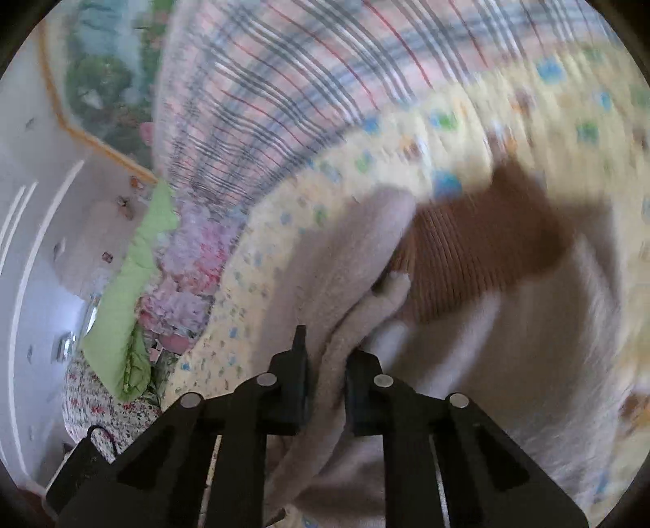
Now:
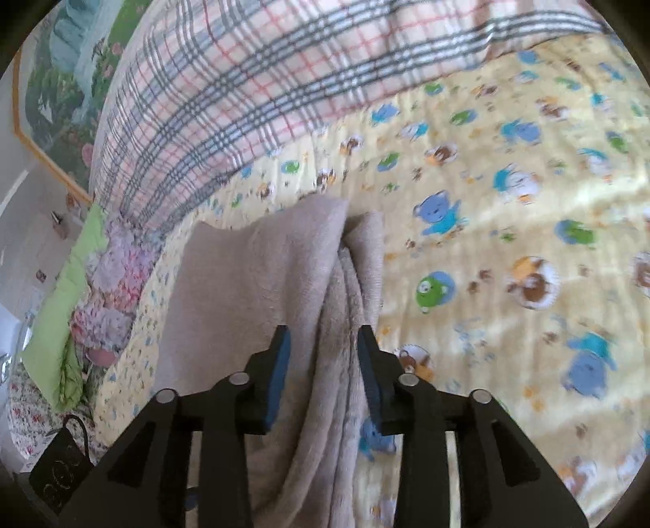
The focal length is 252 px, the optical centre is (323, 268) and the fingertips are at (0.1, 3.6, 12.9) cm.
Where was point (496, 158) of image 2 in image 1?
out of view
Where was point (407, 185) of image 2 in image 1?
[626, 169]
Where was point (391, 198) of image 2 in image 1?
[615, 183]
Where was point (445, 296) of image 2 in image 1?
out of view
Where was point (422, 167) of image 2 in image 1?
[631, 150]
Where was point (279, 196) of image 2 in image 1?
[436, 158]
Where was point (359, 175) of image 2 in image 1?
[554, 141]
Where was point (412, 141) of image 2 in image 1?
[603, 112]
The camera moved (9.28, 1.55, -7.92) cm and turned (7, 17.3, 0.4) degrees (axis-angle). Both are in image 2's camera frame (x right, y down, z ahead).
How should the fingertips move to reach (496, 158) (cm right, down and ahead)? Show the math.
In image 1: out of view, so can't triangulate
Estimated depth ≈ 13.9 cm
Right of the camera ≈ 12.8 cm
Down from the camera ≈ -8.1 cm
Offset = (right, down, depth) − fingertips = (12.8, -8.1, 13.9) − (0.1, 3.6, 12.9) = (12.7, -11.7, 1.0) cm
Would the fingertips close on that exact spot? no
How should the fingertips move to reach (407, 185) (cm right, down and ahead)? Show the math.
In image 1: (626, 169)
Lens distortion: too large to triangulate
Estimated depth ≈ 19.0 cm
Right of the camera ≈ 6.9 cm
Down from the camera ≈ -6.9 cm
Offset = (right, down, depth) − fingertips = (6.9, -6.9, 19.0) − (0.1, 3.6, 12.9) = (6.8, -10.5, 6.1) cm
Would the fingertips close on that exact spot? no
